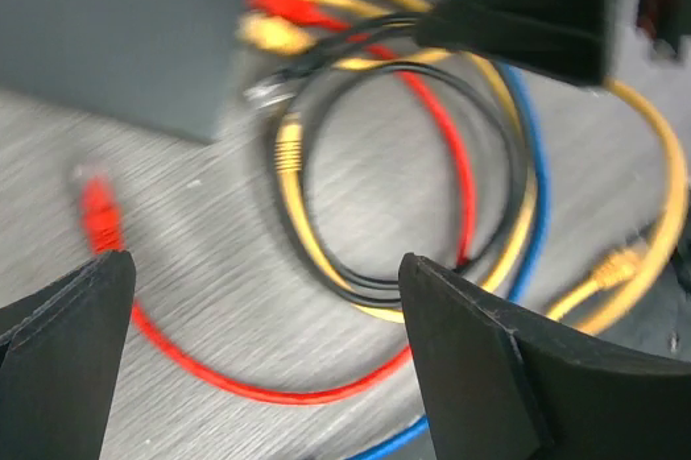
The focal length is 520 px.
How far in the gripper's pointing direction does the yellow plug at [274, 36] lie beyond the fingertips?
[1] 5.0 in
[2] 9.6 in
1
